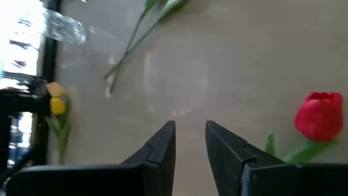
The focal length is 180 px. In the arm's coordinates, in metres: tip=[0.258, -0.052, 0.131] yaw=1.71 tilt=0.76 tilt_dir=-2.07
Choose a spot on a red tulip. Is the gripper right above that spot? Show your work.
Red tulip: at (319, 117)
Spot straight below the gripper: (252, 118)
Error right in the picture ≈ 0.066 m
Error up in the picture ≈ 0.004 m
Picture right, in the arm's axes = (cos(yaw), sin(yaw)) = (cos(1.71), sin(1.71)) = (-0.139, 0.990)
Picture up, in the arm's axes = (-sin(yaw), cos(yaw)) = (-0.990, -0.139)
Move = error right × picture right + error up × picture up = 0.066 × (-0.139, 0.990) + 0.004 × (-0.990, -0.139) = (-0.013, 0.065) m
Target = tip + move = (0.258, -0.052) + (-0.013, 0.065) = (0.245, 0.013) m
Length of the move = √((-0.013)² + 0.065²) = 0.066 m
Lined up (within 0.02 m)? 0.066 ≥ 0.02, so no
